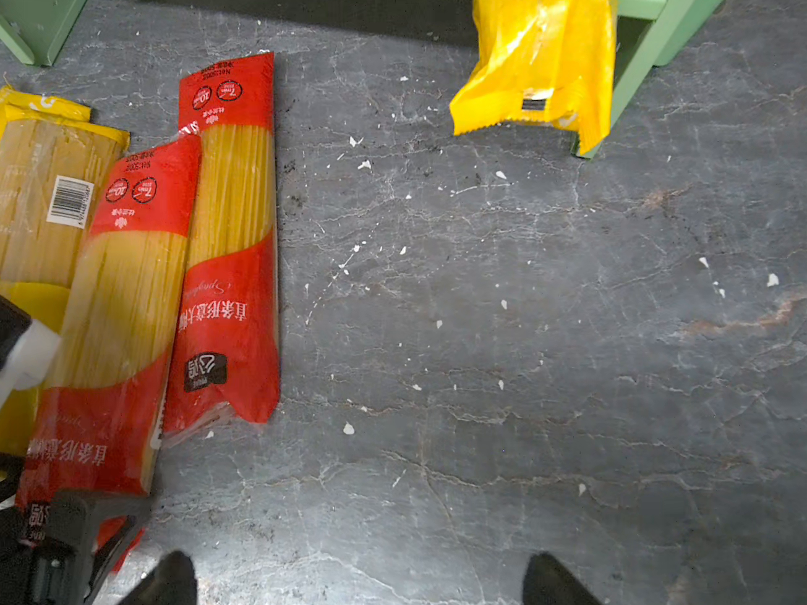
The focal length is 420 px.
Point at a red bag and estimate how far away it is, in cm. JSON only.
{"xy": [128, 297], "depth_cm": 28.6}
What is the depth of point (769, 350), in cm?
29.1
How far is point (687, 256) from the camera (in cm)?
31.1
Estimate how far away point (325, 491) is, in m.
0.280
